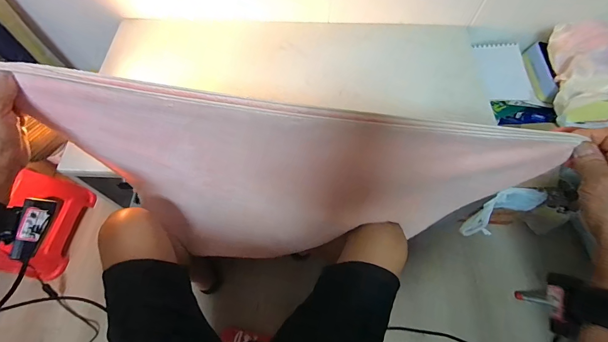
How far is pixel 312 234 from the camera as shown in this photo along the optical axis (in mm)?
690

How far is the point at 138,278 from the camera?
1.765 ft

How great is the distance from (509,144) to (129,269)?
2.041 ft

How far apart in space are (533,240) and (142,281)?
3.972 ft

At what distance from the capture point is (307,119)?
36.9 cm

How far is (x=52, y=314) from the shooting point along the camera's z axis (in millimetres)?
854

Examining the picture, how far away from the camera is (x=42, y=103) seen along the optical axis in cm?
36.8

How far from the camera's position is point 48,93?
35.5 centimetres

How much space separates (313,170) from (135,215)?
34.5 centimetres

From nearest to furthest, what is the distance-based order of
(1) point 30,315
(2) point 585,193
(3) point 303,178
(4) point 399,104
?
1. (2) point 585,193
2. (3) point 303,178
3. (4) point 399,104
4. (1) point 30,315

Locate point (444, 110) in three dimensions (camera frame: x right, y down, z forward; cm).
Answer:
(31.4, -13.5, 68.3)

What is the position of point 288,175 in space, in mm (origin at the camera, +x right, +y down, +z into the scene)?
(-30, 8, 548)

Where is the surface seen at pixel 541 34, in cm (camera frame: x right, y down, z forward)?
(65.5, -37.7, 84.8)

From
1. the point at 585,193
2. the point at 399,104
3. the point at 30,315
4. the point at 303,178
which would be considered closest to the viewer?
the point at 585,193

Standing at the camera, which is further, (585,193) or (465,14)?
(465,14)

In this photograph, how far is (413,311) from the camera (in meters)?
0.960

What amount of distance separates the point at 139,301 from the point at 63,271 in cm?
62.0

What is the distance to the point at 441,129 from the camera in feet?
1.180

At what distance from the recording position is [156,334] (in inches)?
20.09

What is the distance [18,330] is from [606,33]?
1.675m

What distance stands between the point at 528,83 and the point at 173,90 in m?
0.945

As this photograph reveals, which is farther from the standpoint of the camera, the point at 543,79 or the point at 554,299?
the point at 543,79

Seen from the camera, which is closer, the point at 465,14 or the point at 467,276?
the point at 465,14
